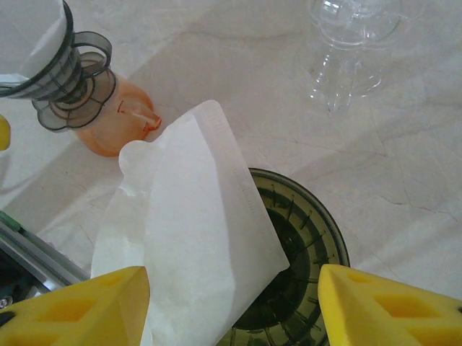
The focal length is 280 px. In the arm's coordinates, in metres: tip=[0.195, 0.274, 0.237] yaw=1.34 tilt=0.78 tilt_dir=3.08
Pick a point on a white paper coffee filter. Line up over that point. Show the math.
White paper coffee filter: at (195, 238)
Spot straight below the gripper: (267, 268)
Offset right in the image ≈ -0.021 m
Offset up in the image ≈ 0.017 m
Image right, in the arm's axes = (cos(yaw), sin(yaw)) = (cos(1.34), sin(1.34)) = (0.229, 0.973)
Image up, in the arm's axes = (-sin(yaw), cos(yaw)) = (-0.973, 0.229)
Move = offset right × image right + offset up × image up = -0.021 × (0.229, 0.973) + 0.017 × (-0.973, 0.229) = (-0.021, -0.017) m
Target = tip + move = (0.195, 0.274) + (-0.021, -0.017) = (0.174, 0.257) m
Distance to move = √((-0.021)² + (-0.017)²) = 0.027 m
Lined up to begin with (within 0.02 m)? 0.027 ≥ 0.02, so no
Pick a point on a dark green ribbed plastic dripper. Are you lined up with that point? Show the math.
Dark green ribbed plastic dripper: at (310, 238)
Spot straight below the gripper: (267, 268)
Offset right in the image ≈ 0.033 m
Offset up in the image ≈ 0.019 m
Image right, in the arm's axes = (cos(yaw), sin(yaw)) = (cos(1.34), sin(1.34)) = (0.229, 0.973)
Image up, in the arm's axes = (-sin(yaw), cos(yaw)) = (-0.973, 0.229)
Move = offset right × image right + offset up × image up = 0.033 × (0.229, 0.973) + 0.019 × (-0.973, 0.229) = (-0.011, 0.036) m
Target = tip + move = (0.195, 0.274) + (-0.011, 0.036) = (0.184, 0.310) m
Distance to move = √((-0.011)² + 0.036²) = 0.038 m
Lined up (within 0.02 m)? 0.038 ≥ 0.02, so no
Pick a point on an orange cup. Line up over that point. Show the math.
Orange cup: at (120, 126)
Spot straight below the gripper: (267, 268)
Offset right in the image ≈ -0.154 m
Offset up in the image ≈ 0.155 m
Image right, in the arm's axes = (cos(yaw), sin(yaw)) = (cos(1.34), sin(1.34)) = (0.229, 0.973)
Image up, in the arm's axes = (-sin(yaw), cos(yaw)) = (-0.973, 0.229)
Move = offset right × image right + offset up × image up = -0.154 × (0.229, 0.973) + 0.155 × (-0.973, 0.229) = (-0.186, -0.114) m
Target = tip + move = (0.195, 0.274) + (-0.186, -0.114) = (0.009, 0.160) m
Distance to move = √((-0.186)² + (-0.114)²) = 0.218 m
Lined up to begin with (within 0.02 m)? 0.218 ≥ 0.02, so no
